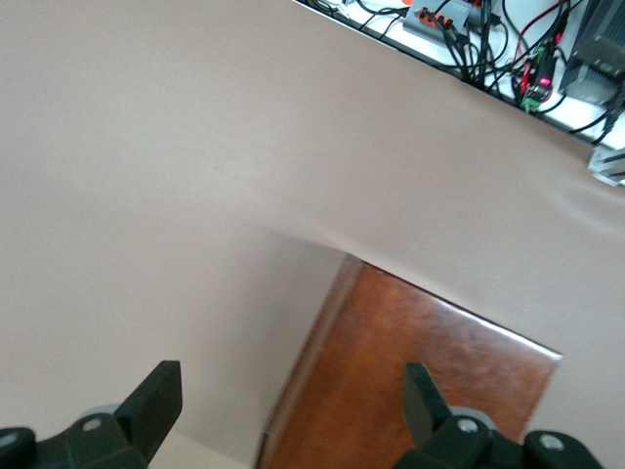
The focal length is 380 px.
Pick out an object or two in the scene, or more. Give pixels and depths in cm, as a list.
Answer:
- box [376,366]: 43.5 cm

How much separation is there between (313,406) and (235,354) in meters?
0.25

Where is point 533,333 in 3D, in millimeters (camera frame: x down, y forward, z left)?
(164, 647, -376)

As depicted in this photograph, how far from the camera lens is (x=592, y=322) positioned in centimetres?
64.7

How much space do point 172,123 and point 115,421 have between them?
2.035 ft

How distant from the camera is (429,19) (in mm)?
614

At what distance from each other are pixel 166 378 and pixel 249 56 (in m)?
0.63

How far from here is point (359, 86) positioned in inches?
25.46

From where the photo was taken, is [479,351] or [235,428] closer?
[479,351]

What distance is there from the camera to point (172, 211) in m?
0.65

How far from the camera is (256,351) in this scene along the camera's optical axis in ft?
2.12

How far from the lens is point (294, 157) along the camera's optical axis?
64.7 cm

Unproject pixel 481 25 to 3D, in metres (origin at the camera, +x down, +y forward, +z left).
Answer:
(-0.354, 0.623, -0.276)

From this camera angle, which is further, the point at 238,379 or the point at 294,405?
the point at 238,379

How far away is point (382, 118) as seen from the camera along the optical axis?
25.46 inches

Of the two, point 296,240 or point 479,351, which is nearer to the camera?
point 479,351

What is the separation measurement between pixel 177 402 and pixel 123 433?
4.2 centimetres

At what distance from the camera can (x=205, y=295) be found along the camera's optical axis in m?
0.65
